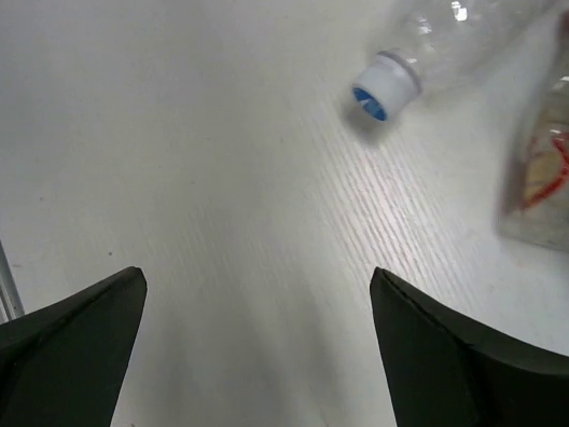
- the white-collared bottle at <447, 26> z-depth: 9 in
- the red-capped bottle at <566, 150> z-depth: 9 in
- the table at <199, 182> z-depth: 11 in
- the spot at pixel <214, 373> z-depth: 10 in
